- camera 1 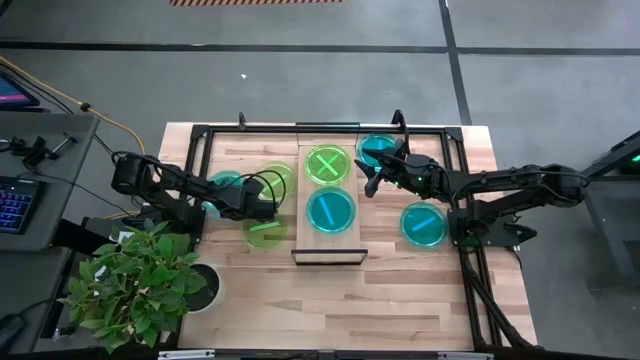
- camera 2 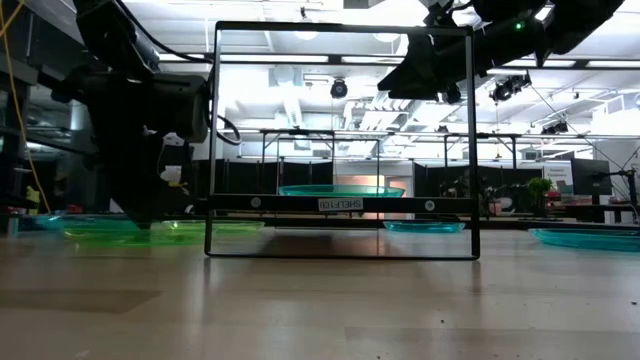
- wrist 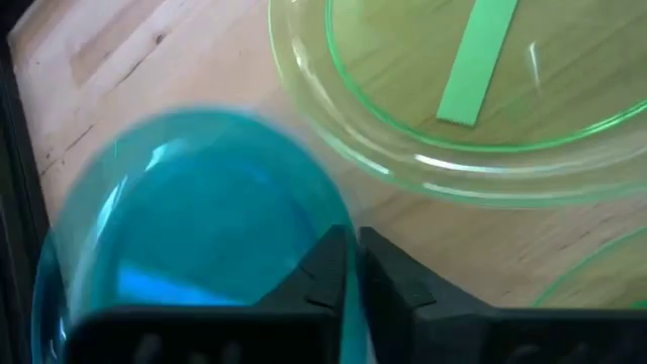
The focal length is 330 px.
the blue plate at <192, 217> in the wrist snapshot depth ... 13.5 centimetres
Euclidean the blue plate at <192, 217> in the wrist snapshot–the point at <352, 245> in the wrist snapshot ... 7.1 centimetres
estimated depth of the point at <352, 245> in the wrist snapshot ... 10.4 centimetres
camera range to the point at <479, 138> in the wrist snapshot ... 10.2 centimetres
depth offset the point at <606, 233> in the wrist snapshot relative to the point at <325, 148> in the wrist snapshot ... -3.4 centimetres
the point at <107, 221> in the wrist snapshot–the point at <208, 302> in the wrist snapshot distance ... 6.9 centimetres
